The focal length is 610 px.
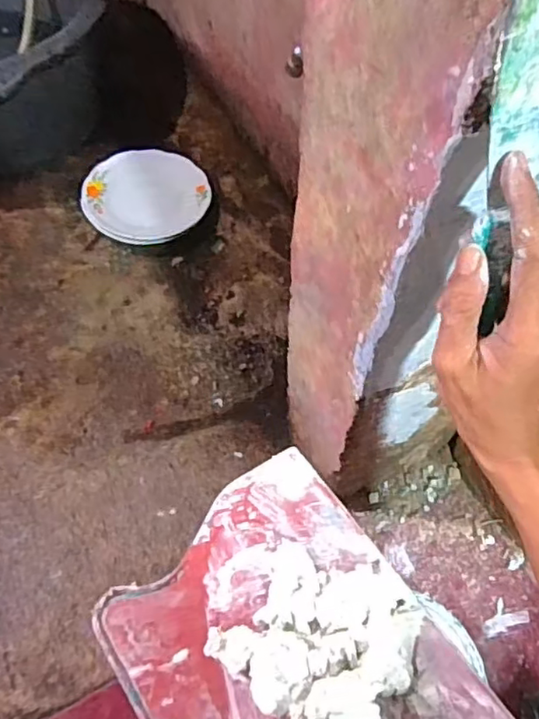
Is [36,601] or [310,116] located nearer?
[310,116]

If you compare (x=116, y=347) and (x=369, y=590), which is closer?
(x=369, y=590)

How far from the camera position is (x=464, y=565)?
74.8 centimetres

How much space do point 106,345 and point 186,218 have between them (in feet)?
0.937

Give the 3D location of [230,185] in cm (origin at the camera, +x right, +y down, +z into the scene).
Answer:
(-6.7, -31.3, 114.7)

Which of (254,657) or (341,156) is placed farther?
(341,156)

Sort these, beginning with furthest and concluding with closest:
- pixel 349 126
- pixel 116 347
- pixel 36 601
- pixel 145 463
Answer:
pixel 116 347, pixel 145 463, pixel 36 601, pixel 349 126

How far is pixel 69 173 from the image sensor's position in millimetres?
1283

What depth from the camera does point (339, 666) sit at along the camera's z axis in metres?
0.275

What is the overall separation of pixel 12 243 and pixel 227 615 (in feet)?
3.244

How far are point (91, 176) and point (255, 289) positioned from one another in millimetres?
367

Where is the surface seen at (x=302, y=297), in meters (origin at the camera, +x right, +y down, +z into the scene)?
(0.030, -0.054, 0.548)

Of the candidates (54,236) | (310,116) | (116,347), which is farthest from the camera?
(54,236)

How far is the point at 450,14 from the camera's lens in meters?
0.264

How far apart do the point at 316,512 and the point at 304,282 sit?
0.239 metres

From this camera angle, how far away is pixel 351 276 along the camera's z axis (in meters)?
0.451

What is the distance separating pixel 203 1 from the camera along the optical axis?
1122 millimetres

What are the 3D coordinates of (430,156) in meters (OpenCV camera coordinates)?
(0.083, -0.102, 0.315)

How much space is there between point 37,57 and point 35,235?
0.285 m

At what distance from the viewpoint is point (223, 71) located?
3.827 ft

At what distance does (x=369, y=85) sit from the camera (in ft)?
1.101

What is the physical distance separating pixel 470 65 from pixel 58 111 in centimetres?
112.6

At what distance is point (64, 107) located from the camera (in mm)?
1232
